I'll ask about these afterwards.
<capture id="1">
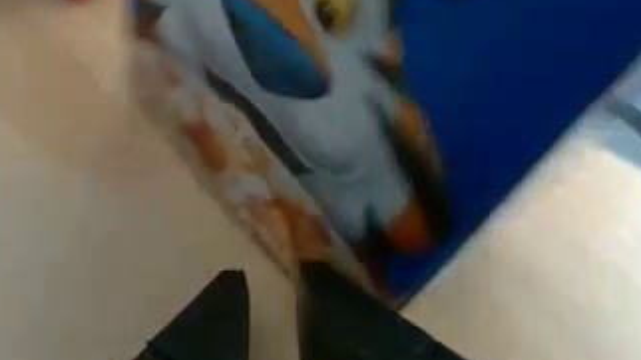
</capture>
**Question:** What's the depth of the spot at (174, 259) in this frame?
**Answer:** 4.6 inches.

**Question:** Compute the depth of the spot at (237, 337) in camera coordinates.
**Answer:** 3.0 inches.

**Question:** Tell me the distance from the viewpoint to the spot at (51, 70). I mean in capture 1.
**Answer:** 5.2 inches.

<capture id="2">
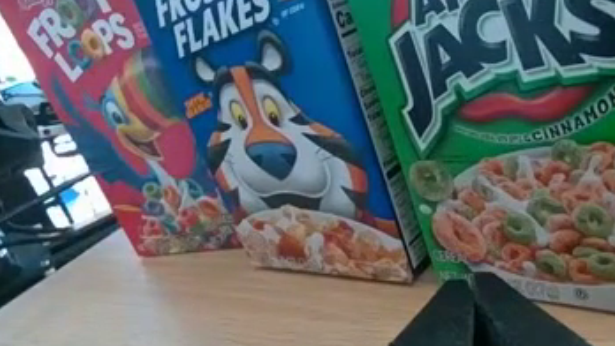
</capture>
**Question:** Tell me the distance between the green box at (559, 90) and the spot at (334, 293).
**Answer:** 4.1 inches.

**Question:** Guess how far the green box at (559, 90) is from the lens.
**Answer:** 4.3 inches.

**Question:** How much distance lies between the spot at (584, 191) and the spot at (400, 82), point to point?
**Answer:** 2.0 inches.

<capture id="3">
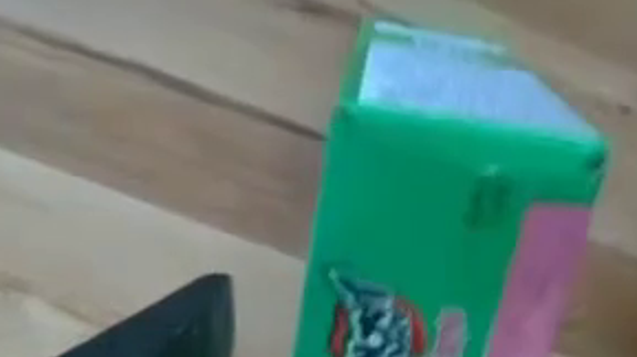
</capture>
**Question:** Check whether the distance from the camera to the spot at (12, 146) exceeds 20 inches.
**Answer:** Nope.

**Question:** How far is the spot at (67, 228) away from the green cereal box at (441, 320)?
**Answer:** 6.8 inches.

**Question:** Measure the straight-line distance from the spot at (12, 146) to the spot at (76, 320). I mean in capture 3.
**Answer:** 2.6 inches.

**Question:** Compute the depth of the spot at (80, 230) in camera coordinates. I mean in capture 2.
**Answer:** 31.1 inches.

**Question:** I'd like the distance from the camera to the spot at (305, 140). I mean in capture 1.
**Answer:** 3.8 inches.

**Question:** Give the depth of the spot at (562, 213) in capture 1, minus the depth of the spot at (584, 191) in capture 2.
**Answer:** 1.1 inches.

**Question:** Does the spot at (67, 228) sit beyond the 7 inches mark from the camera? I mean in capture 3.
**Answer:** Yep.

